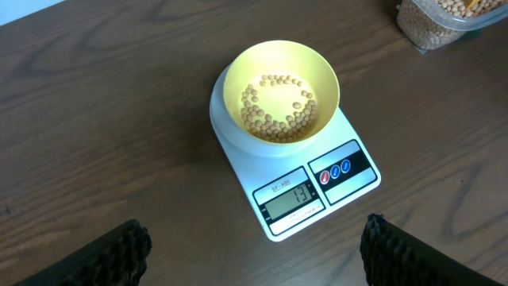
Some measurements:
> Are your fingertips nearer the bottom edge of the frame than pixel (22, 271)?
No.
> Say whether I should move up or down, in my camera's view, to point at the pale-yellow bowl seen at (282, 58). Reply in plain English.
Shift up.
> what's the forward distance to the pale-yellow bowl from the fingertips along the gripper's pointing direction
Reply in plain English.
Around 23.8cm forward.
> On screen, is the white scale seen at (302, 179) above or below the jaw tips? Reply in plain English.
In the image, the white scale seen at (302, 179) is above the jaw tips.
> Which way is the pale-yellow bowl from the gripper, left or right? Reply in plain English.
right
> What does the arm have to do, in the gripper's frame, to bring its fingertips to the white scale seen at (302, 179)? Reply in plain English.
You'd move 5.4cm right, 9.5cm down and 17.8cm forward.
